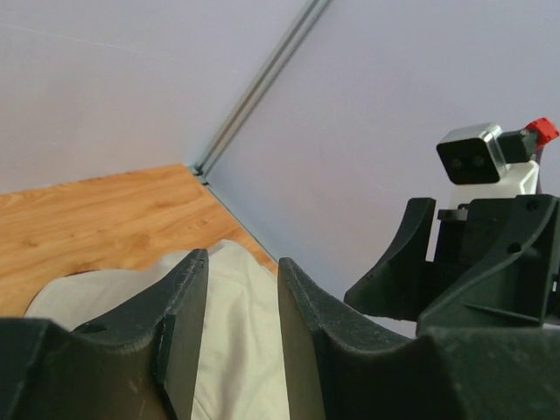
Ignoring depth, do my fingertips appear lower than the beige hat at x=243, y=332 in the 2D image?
no
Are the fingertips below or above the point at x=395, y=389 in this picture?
above
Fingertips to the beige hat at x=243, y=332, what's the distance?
3.6 inches
